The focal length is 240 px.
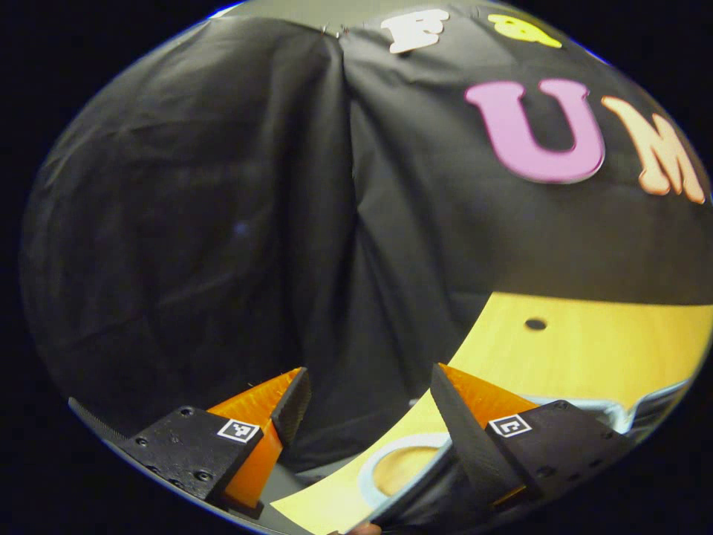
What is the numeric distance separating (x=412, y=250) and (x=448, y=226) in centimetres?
12.9

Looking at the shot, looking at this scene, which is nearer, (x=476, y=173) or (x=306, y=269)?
(x=476, y=173)

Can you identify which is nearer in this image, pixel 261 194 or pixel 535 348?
pixel 535 348

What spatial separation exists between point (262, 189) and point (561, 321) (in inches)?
32.26

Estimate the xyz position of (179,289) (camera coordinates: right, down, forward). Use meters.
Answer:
(-0.468, 0.062, 0.497)

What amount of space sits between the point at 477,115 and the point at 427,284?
1.800 feet

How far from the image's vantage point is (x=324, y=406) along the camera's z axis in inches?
25.99

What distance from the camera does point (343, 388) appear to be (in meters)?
0.690

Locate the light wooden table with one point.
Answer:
(606, 349)

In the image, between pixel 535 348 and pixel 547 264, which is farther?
pixel 547 264

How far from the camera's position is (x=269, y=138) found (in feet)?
1.754

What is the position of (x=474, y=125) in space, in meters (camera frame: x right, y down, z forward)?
(0.273, -0.387, 0.417)

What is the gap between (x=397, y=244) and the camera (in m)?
0.658

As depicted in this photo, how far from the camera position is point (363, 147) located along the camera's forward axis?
61.6cm

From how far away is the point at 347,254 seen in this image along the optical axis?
2.250 feet

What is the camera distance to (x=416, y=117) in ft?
1.633

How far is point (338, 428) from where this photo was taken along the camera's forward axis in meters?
0.661

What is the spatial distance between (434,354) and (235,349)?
2.135 feet
